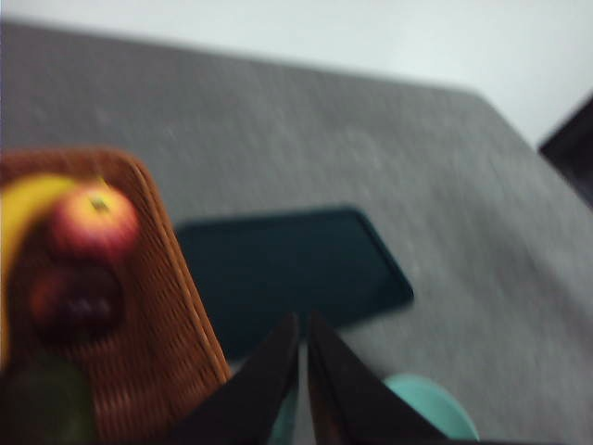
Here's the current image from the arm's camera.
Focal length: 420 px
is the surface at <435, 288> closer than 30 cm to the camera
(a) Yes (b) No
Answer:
(b)
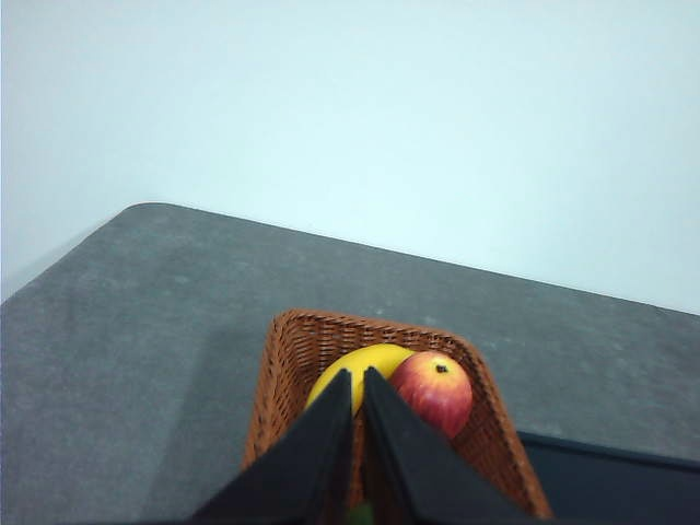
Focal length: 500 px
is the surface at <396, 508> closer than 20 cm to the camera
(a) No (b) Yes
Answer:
(b)
